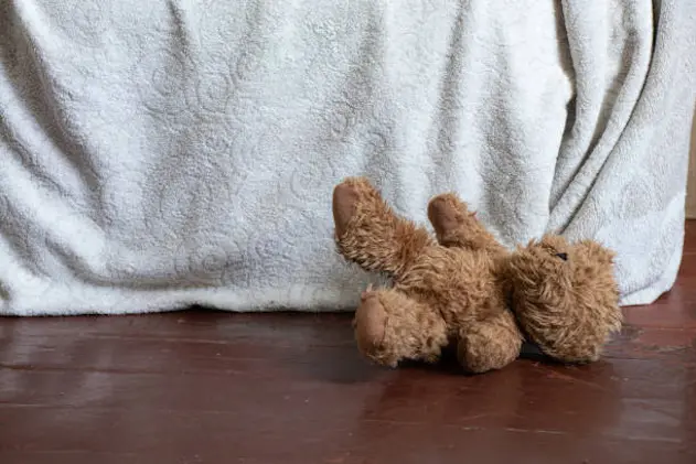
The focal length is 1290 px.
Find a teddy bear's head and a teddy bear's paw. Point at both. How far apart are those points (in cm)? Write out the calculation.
Teddy bear's head: at (565, 297), depth ≈ 115.4 cm
Teddy bear's paw: at (459, 225), depth ≈ 124.5 cm
Difference across the image ≈ 10.8 cm
Depth difference = 124.5 - 115.4 = 9.1 cm
Total distance = sqrt(difference across the image^2 + depth difference^2) = sqrt(10.8^2 + 9.1^2) = 14.1 cm
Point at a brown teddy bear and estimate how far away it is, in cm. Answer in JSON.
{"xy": [470, 286], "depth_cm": 119.4}
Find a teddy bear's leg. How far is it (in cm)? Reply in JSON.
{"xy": [374, 229], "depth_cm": 121.0}
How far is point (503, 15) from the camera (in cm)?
134.3
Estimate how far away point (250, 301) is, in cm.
138.0
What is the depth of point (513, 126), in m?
1.348
